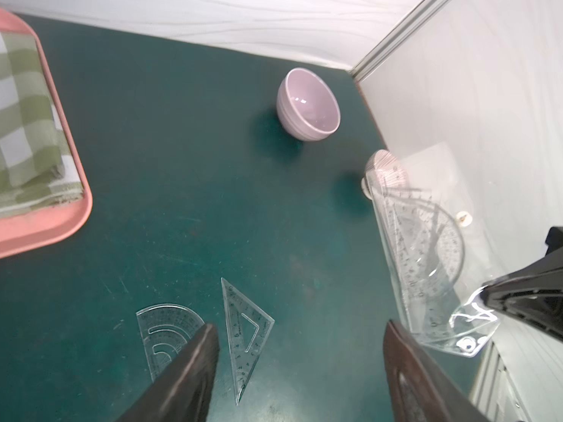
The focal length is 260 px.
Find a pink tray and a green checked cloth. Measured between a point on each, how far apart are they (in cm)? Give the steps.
Pink tray: at (70, 226), depth ≈ 22.0 cm
Green checked cloth: at (6, 105), depth ≈ 21.6 cm
Gap across the image ≈ 10.9 cm
Depth gap = 22.0 − 21.6 = 0.4 cm
Total distance = √(gap across the image² + depth gap²) = √(10.9² + 0.4²) = 10.9 cm
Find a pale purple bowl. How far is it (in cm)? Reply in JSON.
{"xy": [308, 106], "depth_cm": 45.1}
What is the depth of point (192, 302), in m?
0.265
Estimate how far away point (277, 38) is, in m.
0.471
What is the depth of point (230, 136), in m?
0.369
